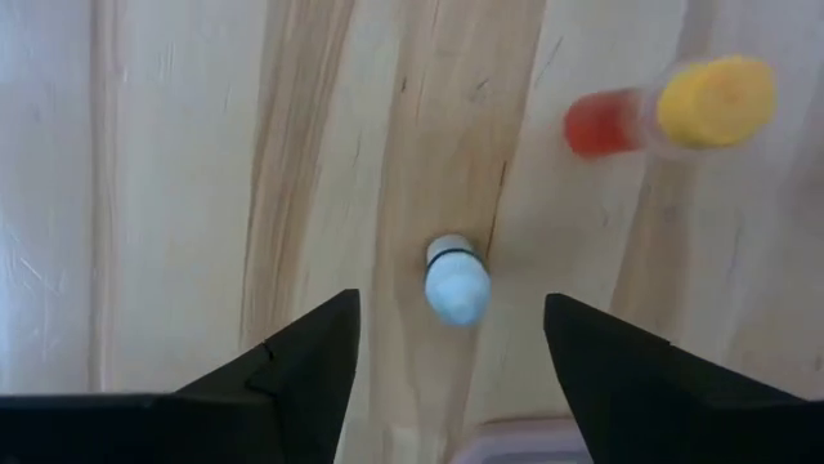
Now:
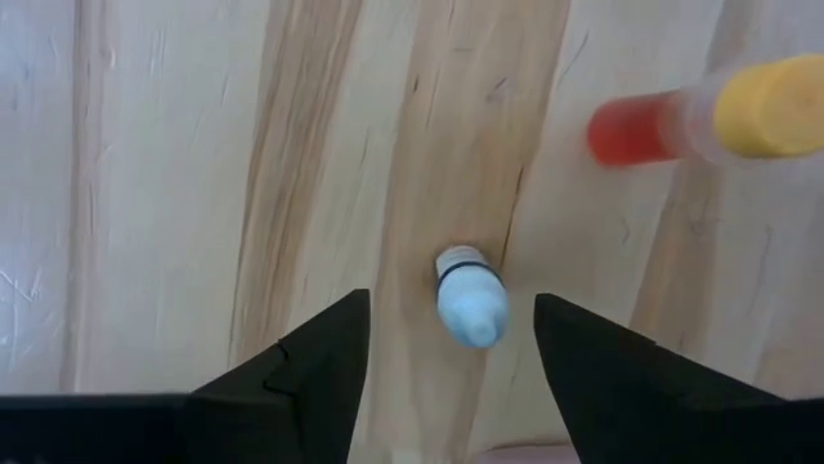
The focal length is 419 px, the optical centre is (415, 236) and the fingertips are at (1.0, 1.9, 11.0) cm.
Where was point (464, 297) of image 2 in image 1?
[447, 281]
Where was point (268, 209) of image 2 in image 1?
[271, 207]
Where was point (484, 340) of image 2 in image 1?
[464, 318]
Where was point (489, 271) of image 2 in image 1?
[473, 256]
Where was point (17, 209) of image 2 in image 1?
[43, 211]
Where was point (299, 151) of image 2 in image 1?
[297, 153]
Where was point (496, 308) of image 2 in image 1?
[476, 290]
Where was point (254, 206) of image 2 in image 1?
[258, 205]
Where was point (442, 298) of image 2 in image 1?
[429, 282]
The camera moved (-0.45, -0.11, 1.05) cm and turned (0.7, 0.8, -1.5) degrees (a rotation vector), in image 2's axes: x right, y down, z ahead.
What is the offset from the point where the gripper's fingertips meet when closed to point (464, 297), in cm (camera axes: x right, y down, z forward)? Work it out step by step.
Match in image 1: (447, 281)
Lens distortion: small
With the camera's turn undone = (447, 281) rotated by (-0.7, -0.8, 1.5) degrees = (440, 287)
Shift in x = 440 - 464 = -24 px
Pixels from centre = 440 - 415 = 25 px
Depth = (focal length · move right - pixels from centre · move ahead) / shift = (419 · (-0.45) - 25 · 1.05) / (-24) = (-188.55 - 26.25) / (-24) = -214.8 / (-24) = 9.0 cm
Right of the camera = (x - centre x) · depth / focal length = (464 - 415) · 9.0 / 419 = 1.1 cm
Down from the camera = (y - centre y) · depth / focal length = (297 - 236) · 9.0 / 419 = 1.3 cm
From the fingertips = (right, down, depth) - fingertips = (1.1, 1.3, 9.0) - (1.0, 1.9, 11.0) = (0.1, -0.6, -2.0) cm
Would the fingertips close on that exact spot? maybe
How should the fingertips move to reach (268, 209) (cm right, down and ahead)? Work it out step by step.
Match in image 1: (271, 207)
Lens distortion: small
With the camera's turn undone = (271, 207) rotated by (-0.7, -0.8, 1.5) degrees = (265, 208)
Shift in x = 265 - 268 = -3 px, too small to triangulate
Estimated depth ≈ 13.2 cm
Right of the camera = (x - centre x) · depth / focal length = (268 - 415) · 13.2 / 419 = -4.6 cm
Down from the camera = (y - centre y) · depth / focal length = (209 - 236) · 13.2 / 419 = -0.9 cm
From the fingertips = (right, down, depth) - fingertips = (-4.6, -0.9, 13.2) - (1.0, 1.9, 11.0) = (-5.6, -2.8, 2.2) cm
Would the fingertips close on that exact spot? no
